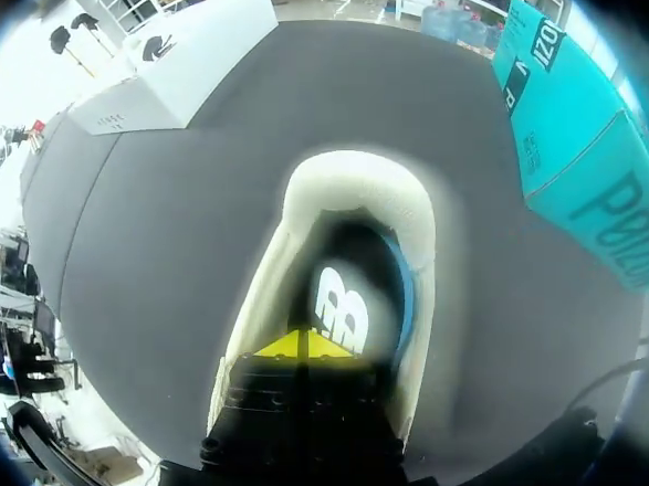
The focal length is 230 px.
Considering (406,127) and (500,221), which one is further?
(406,127)

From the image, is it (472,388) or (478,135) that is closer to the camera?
(472,388)

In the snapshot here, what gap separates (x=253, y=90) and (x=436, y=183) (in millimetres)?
229

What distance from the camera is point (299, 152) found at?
196 mm

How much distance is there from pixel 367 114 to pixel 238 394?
235 mm

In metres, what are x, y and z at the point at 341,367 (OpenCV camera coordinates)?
(0.007, 0.045, 0.076)

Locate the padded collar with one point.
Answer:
(359, 194)

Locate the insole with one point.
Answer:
[343, 307]

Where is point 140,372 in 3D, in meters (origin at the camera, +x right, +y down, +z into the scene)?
(-0.188, 0.136, 0.157)

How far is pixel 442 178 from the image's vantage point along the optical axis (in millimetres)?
177

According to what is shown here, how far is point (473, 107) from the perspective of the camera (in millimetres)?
196

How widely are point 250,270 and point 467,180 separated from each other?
0.200 metres

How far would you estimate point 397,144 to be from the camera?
0.621ft

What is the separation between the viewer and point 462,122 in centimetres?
19.1

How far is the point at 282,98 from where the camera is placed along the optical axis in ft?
0.715

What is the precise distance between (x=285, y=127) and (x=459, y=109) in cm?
19.1

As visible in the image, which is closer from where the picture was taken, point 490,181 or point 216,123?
point 490,181

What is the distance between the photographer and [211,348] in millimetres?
160

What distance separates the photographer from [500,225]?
0.162 m
